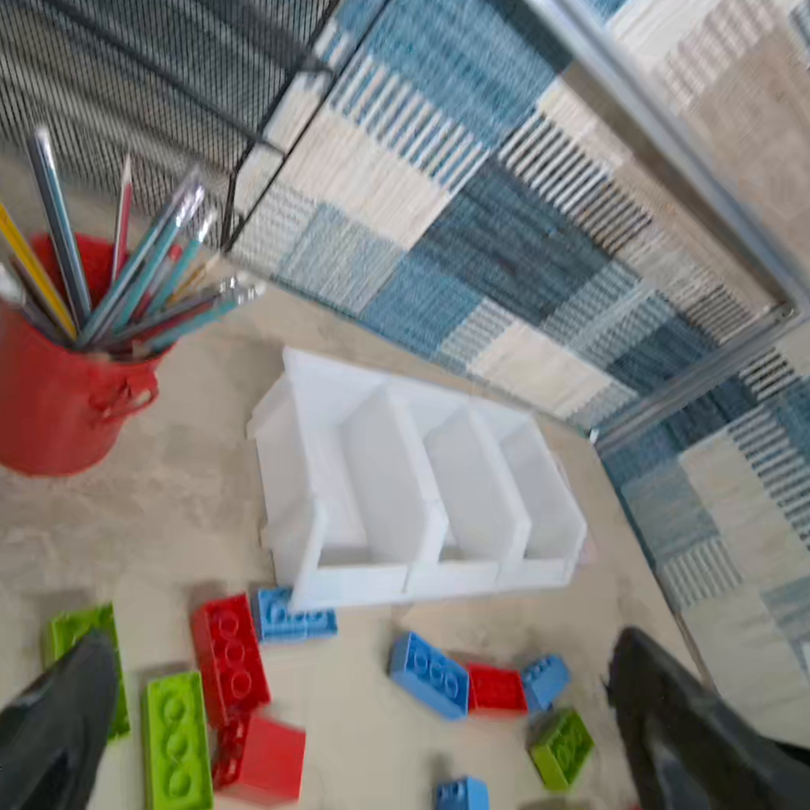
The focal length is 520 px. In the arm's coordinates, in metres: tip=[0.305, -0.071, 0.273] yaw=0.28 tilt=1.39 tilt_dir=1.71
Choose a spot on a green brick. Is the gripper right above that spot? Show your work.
Green brick: at (176, 741)
Where the gripper would land: below the picture
Gap right in the picture: about 0.061 m
Gap up in the picture: about 0.054 m
Picture right, in the arm's axes = (cos(yaw), sin(yaw)) = (cos(0.28), sin(0.28)) = (0.961, 0.276)
Picture up, in the arm's axes = (-sin(yaw), cos(yaw)) = (-0.276, 0.961)
Move = gap right * picture right + gap up * picture up = 0.061 * (0.961, 0.276) + 0.054 * (-0.276, 0.961) = (0.044, 0.069) m
Target = tip + move = (0.305, -0.071) + (0.044, 0.069) = (0.349, -0.002) m
Distance to move = sqrt(0.044^2 + 0.069^2) = 0.082 m
Lined up (within 0.02 m)? 0.082 >= 0.02, so no
